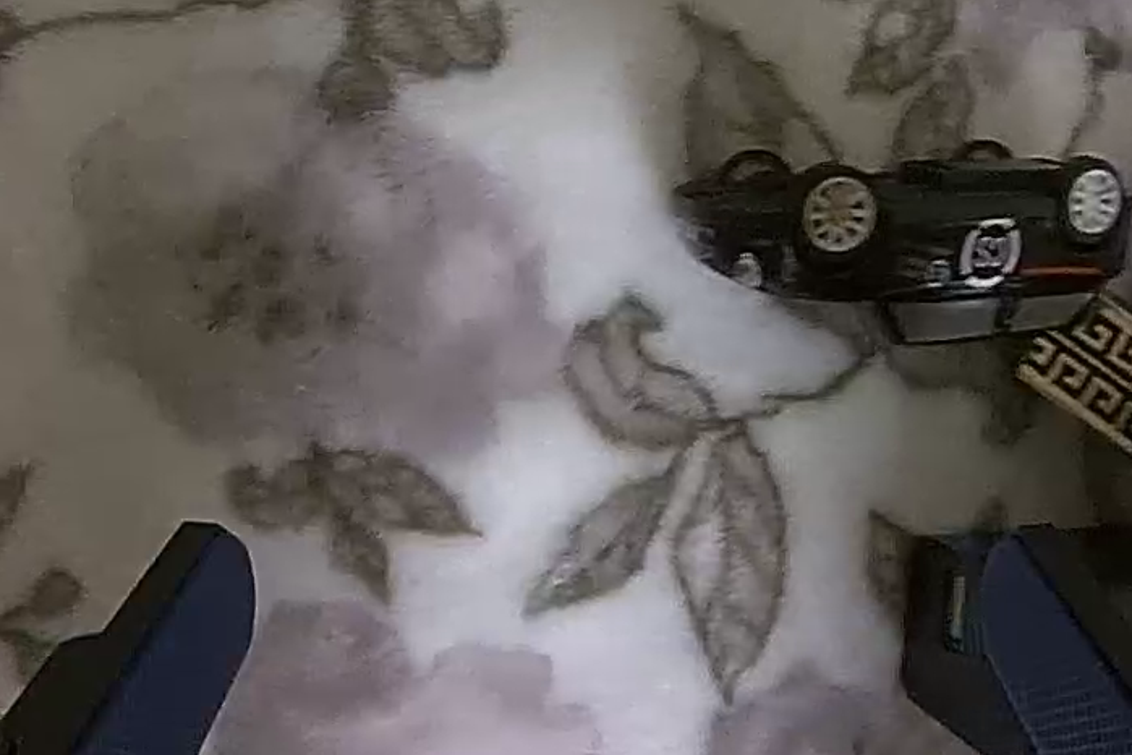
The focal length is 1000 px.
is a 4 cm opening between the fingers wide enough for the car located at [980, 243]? Yes
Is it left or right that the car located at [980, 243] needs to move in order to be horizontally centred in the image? Left
